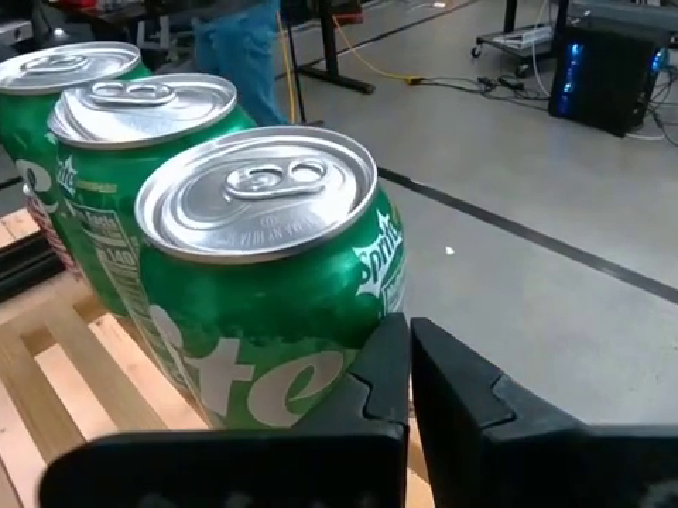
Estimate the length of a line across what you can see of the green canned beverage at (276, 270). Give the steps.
Real span ≈ 5.9 cm
Edge pixels: (157, 325), (397, 215)
Apparent span = sqrt((397 - 157)^2 + (325 - 215)^2) = 264 px
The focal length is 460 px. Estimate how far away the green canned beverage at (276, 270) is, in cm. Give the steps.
Depth = focal length * real span / apparent span = 460 * 5.9 / 264 = 10.3 cm
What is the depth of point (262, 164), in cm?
10.9
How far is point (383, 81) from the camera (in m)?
3.200
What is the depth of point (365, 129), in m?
2.663
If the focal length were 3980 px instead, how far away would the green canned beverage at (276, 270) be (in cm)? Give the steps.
Depth = focal length * real span / apparent span = 3980 * 5.9 / 264 = 88.9 cm
